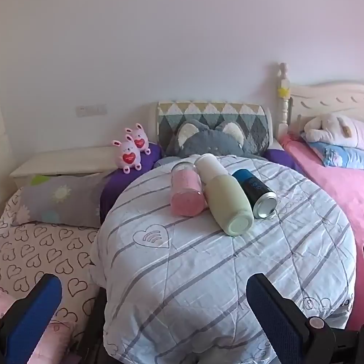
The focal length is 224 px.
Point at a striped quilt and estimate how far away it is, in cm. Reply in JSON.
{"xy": [194, 262], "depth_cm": 34.3}
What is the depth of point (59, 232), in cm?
111.9
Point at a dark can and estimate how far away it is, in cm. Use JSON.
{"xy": [255, 197], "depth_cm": 40.0}
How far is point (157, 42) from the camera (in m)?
1.13
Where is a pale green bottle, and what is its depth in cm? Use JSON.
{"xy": [224, 197], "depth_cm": 38.7}
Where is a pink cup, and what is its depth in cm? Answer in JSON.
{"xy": [186, 194], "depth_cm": 41.9}
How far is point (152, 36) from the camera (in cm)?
110.9
